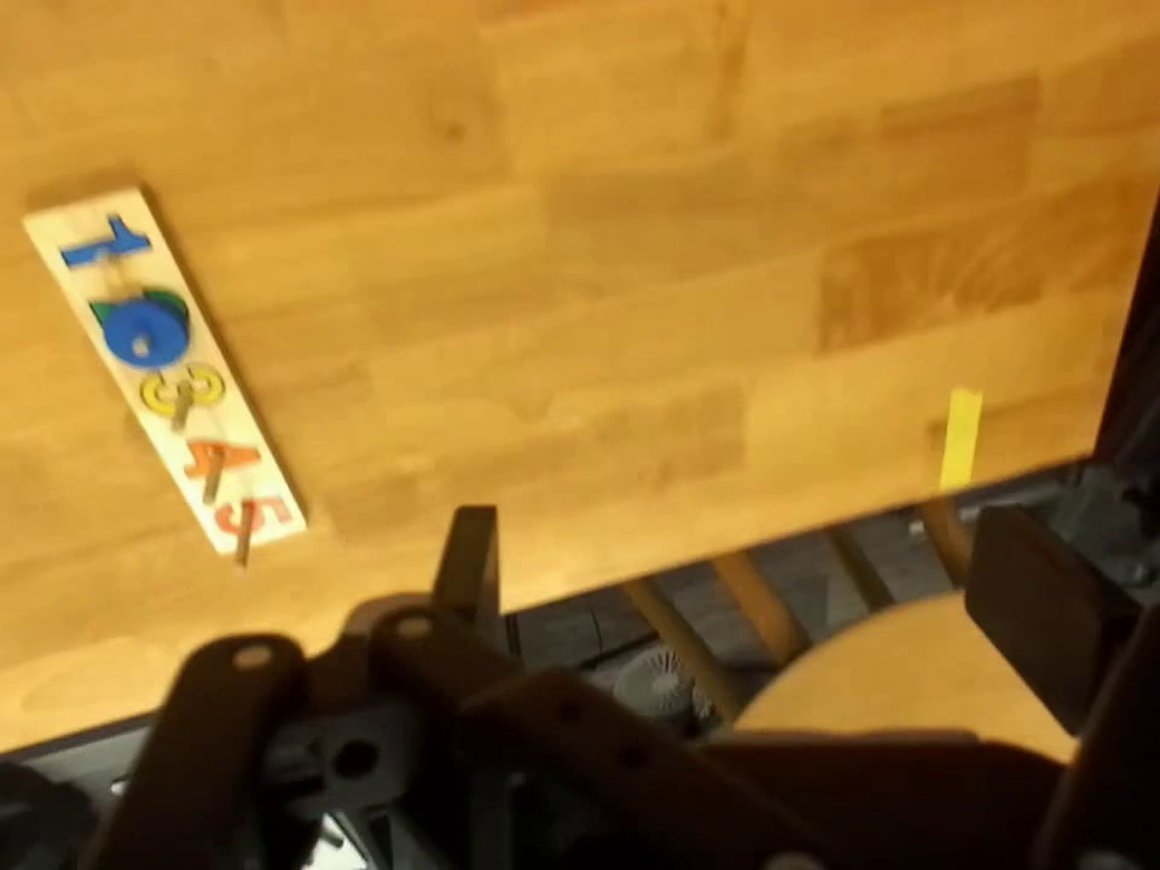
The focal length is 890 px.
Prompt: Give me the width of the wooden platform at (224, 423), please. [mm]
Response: 59mm

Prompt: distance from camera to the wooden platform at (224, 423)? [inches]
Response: 18.9in

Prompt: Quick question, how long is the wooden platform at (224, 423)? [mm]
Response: 213mm

